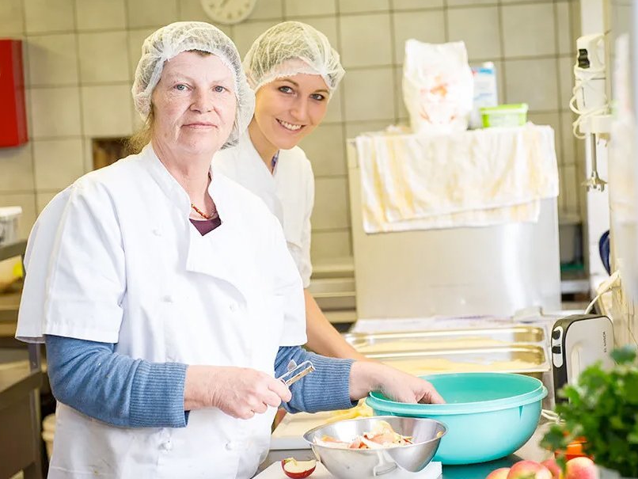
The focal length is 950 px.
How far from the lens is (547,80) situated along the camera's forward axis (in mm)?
4055

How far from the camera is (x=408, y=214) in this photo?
309cm

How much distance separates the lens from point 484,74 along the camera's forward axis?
130 inches

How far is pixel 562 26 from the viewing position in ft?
13.3

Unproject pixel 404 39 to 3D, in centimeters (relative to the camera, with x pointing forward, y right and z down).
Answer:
(413, 37, -87)

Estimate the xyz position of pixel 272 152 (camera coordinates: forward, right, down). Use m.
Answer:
(2.48, -0.12, -0.23)

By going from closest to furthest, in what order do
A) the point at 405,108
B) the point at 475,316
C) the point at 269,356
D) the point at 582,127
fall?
the point at 269,356
the point at 582,127
the point at 475,316
the point at 405,108

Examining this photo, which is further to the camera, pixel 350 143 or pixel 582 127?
pixel 350 143

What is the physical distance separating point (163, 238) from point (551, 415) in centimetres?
87

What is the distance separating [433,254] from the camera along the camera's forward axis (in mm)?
3122

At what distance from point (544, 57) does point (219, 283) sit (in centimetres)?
276

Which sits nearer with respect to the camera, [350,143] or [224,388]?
[224,388]

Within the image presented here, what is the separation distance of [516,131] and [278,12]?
1.55m

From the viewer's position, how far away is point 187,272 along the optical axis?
167cm

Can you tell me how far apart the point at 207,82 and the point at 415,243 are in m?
1.51

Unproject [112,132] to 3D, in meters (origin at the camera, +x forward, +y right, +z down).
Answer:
(4.31, -0.93, -0.48)

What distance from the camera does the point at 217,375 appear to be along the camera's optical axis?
1.51 m

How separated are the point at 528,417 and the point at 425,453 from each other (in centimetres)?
26

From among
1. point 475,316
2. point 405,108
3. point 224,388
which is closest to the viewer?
point 224,388

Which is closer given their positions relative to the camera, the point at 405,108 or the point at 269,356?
the point at 269,356

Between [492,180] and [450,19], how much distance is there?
1.30 metres

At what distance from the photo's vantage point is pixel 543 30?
13.3 ft

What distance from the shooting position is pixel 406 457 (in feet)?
4.79
